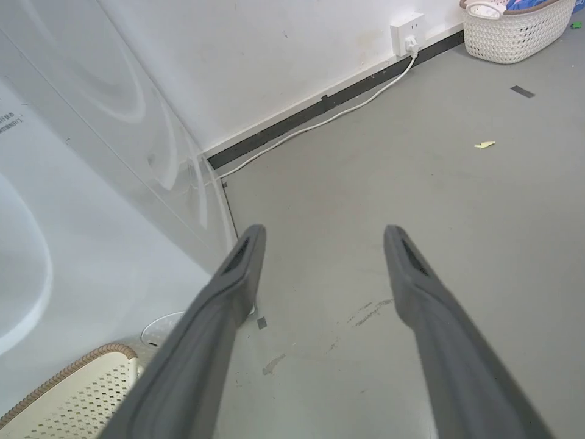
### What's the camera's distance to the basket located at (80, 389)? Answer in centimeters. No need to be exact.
48 cm

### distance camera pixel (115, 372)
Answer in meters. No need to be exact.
0.49 m

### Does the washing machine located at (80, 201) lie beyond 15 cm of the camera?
Yes

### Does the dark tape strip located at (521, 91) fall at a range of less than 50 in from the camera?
Yes

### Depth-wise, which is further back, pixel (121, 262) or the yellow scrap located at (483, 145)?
The yellow scrap located at (483, 145)

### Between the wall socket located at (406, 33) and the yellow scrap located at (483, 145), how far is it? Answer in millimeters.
423 mm

